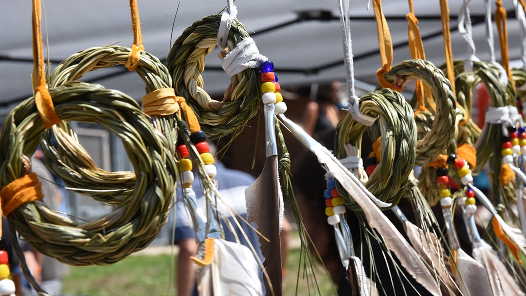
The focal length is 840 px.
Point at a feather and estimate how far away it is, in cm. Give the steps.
Pixel: (268, 209)
Edge pixels: (265, 105), (271, 294)
Size in the image = √((271 - 265)² + (294 - 105)²) = 189 px
True size ≈ 12.1 cm
Depth = focal length × true size / size in the image = 840 × 12.1 / 189 = 53.8 cm
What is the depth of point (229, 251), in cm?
53.4
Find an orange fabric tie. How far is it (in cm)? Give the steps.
Pixel: (505, 239)
Edge pixels: (492, 220), (521, 263)
Size in the image = √((521 - 492)² + (263 - 220)²) = 52 px
True size ≈ 4.6 cm
Depth = focal length × true size / size in the image = 840 × 4.6 / 52 = 74.3 cm
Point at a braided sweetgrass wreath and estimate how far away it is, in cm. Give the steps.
Pixel: (68, 140)
Edge pixels: (80, 193), (126, 47)
Size in the image = √((126 - 80)² + (193 - 47)²) = 153 px
True size ≈ 9.6 cm
Depth = focal length × true size / size in the image = 840 × 9.6 / 153 = 52.7 cm
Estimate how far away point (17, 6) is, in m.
1.036
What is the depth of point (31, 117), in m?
0.488
